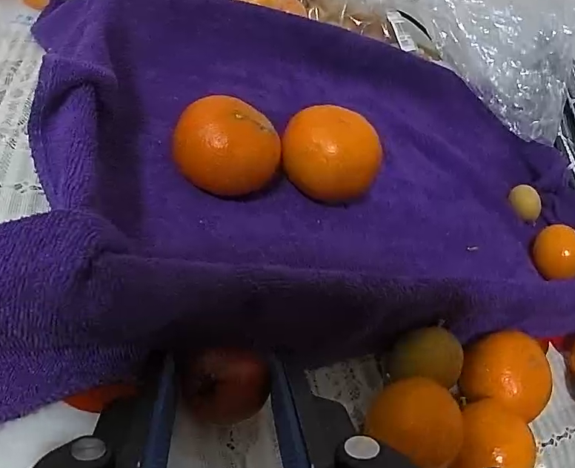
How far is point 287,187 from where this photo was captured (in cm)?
19.5

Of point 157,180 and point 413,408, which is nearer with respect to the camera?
point 413,408

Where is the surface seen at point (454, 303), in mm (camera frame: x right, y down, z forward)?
(57, 23, 146)

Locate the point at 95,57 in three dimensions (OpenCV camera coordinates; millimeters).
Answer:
(-72, -69, 154)

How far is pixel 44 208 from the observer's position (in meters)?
0.144

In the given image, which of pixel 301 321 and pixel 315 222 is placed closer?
pixel 301 321

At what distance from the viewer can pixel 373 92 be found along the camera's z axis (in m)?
0.305

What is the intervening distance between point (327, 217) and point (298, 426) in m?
0.117

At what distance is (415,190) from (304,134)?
0.088 m

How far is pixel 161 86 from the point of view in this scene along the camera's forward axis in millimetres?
214

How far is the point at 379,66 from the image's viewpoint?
0.998 feet

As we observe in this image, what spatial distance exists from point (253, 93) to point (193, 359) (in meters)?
0.169

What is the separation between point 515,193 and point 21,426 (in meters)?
0.286

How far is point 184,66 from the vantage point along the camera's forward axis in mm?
233

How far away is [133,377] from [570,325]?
0.720ft

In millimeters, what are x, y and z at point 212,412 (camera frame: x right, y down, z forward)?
(-19, 47, 112)

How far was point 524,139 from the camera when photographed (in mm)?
323

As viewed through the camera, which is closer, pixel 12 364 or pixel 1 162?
pixel 12 364

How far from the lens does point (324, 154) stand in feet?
0.580

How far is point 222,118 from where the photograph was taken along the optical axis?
0.160 metres

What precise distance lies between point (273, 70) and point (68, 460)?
9.81 inches

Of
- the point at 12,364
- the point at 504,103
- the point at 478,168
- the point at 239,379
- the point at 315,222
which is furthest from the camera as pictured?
the point at 504,103

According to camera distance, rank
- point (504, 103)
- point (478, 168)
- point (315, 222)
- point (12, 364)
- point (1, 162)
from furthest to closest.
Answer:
1. point (504, 103)
2. point (478, 168)
3. point (315, 222)
4. point (1, 162)
5. point (12, 364)
